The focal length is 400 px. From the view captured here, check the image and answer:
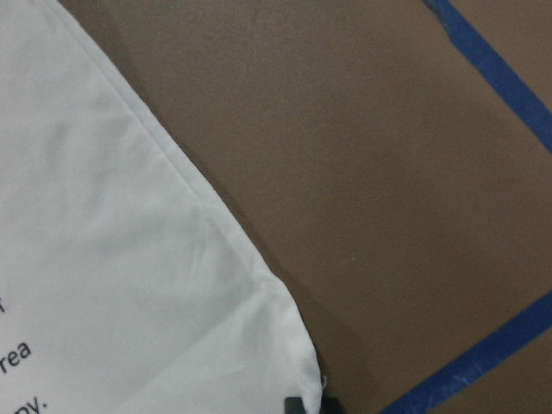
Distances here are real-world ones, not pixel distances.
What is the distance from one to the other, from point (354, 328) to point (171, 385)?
3.10 inches

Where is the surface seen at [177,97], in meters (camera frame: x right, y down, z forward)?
(-0.044, -0.048, 0.175)

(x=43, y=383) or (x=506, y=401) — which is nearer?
(x=506, y=401)

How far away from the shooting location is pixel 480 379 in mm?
146

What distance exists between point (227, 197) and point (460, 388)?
115 millimetres

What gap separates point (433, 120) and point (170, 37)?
0.389 ft

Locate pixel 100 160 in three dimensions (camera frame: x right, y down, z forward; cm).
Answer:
(-7.9, -2.0, 17.8)

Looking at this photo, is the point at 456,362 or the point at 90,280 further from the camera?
the point at 90,280

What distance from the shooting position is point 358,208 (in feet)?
0.52

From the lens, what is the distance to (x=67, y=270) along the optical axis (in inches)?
6.91

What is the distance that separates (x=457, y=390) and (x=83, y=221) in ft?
0.55

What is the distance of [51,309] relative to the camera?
0.17 meters

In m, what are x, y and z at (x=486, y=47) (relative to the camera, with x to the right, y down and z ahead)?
(0.082, -0.062, 0.155)

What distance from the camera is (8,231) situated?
0.598 ft

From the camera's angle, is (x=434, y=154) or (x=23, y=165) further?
(x=23, y=165)

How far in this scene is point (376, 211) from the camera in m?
0.16

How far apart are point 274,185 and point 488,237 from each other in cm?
8.4

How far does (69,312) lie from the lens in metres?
0.17

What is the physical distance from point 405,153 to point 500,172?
0.04 metres

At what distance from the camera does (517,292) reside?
14.6 centimetres

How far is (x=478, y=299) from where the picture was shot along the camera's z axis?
0.487ft
